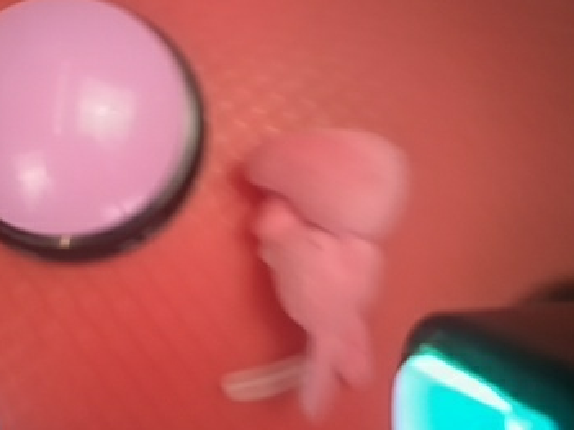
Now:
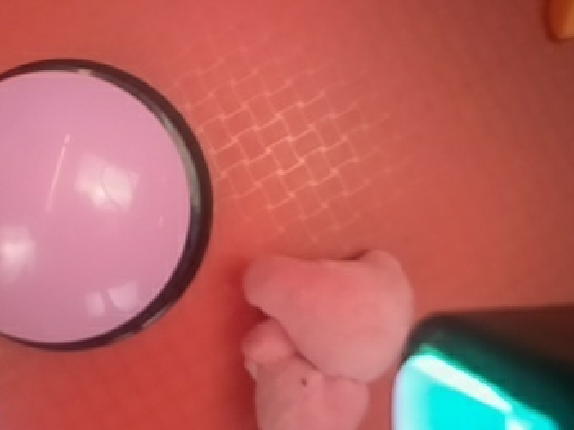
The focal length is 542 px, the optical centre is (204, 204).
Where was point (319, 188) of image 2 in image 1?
[300, 88]
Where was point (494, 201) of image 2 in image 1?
[463, 79]
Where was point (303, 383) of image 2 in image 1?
[314, 242]
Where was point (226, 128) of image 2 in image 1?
[209, 46]
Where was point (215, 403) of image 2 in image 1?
[237, 300]
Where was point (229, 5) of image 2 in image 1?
out of view
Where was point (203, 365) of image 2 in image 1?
[221, 265]
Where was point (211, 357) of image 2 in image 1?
[227, 256]
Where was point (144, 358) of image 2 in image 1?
[164, 266]
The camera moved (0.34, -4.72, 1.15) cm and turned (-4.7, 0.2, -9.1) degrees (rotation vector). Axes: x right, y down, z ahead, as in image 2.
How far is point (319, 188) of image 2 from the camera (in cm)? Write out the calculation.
Match in image 1: (300, 88)
Lens distortion: small
Without the rotation = (300, 88) rotated by (4.7, -0.2, 9.1) degrees = (321, 58)
Shift in y = 58 - 188 = -130 px
Pixels from centre = 58 - 204 = -146 px
Depth = (focal length * move down - pixels from centre * move ahead) / shift = (542 * (-4.72) - (-146) * 1.15) / (-130) = (-2558.24 - (-167.9)) / (-130) = -2390.34 / (-130) = 18.4 cm
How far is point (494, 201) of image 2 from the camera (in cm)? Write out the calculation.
Match in image 1: (463, 79)
Lens distortion: too large to triangulate
Estimated depth: about 18.8 cm
